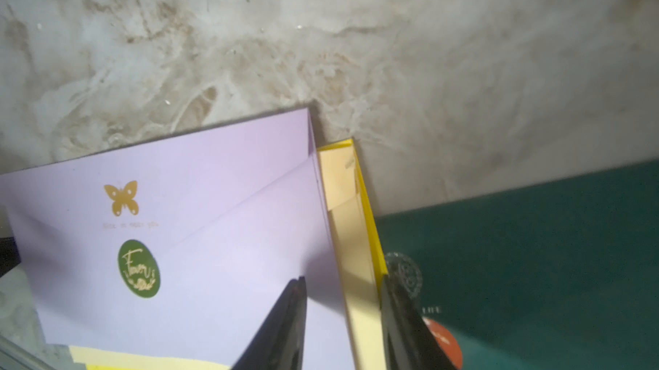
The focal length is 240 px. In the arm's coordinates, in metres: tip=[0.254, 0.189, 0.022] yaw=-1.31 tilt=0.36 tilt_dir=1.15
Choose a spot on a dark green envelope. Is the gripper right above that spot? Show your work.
Dark green envelope: pixel (553, 271)
Going straight down, the gripper lands at: (344, 290)
Gap right in the image ~ 0.069 m
Gap up in the image ~ 0.017 m
Image right, in the arm's axes = (cos(yaw), sin(yaw)) = (cos(-1.31), sin(-1.31)) = (0.258, -0.966)
Image up, in the arm's axes = (-sin(yaw), cos(yaw)) = (0.966, 0.258)
Move = gap right * image right + gap up * image up = 0.069 * (0.258, -0.966) + 0.017 * (0.966, 0.258) = (0.034, -0.062) m
Target = tip + move = (0.254, 0.189) + (0.034, -0.062) = (0.288, 0.127) m
Length of the move = sqrt(0.034**2 + (-0.062)**2) = 0.071 m
Lined up (within 0.02 m)? 0.071 >= 0.02, so no
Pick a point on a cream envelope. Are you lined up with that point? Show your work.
Cream envelope: pixel (357, 242)
Going straight down, the gripper lands at: (344, 290)
Gap right in the image ~ 0.004 m
Gap up in the image ~ 0.020 m
Image right, in the arm's axes = (cos(yaw), sin(yaw)) = (cos(-1.31), sin(-1.31)) = (0.258, -0.966)
Image up, in the arm's axes = (-sin(yaw), cos(yaw)) = (0.966, 0.258)
Move = gap right * image right + gap up * image up = 0.004 * (0.258, -0.966) + 0.020 * (0.966, 0.258) = (0.020, 0.001) m
Target = tip + move = (0.254, 0.189) + (0.020, 0.001) = (0.274, 0.190) m
Length of the move = sqrt(0.020**2 + 0.001**2) = 0.02002 m
Lined up (within 0.02 m)? 0.02002 >= 0.02, so no
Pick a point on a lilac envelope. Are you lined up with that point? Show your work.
Lilac envelope: pixel (223, 209)
Going straight down, the gripper lands at: (344, 290)
Gap right in the image ~ -0.054 m
Gap up in the image ~ 0.024 m
Image right, in the arm's axes = (cos(yaw), sin(yaw)) = (cos(-1.31), sin(-1.31)) = (0.258, -0.966)
Image up, in the arm's axes = (-sin(yaw), cos(yaw)) = (0.966, 0.258)
Move = gap right * image right + gap up * image up = -0.054 * (0.258, -0.966) + 0.024 * (0.966, 0.258) = (0.009, 0.058) m
Target = tip + move = (0.254, 0.189) + (0.009, 0.058) = (0.263, 0.247) m
Length of the move = sqrt(0.009**2 + 0.058**2) = 0.059 m
Lined up (within 0.02 m)? 0.059 >= 0.02, so no
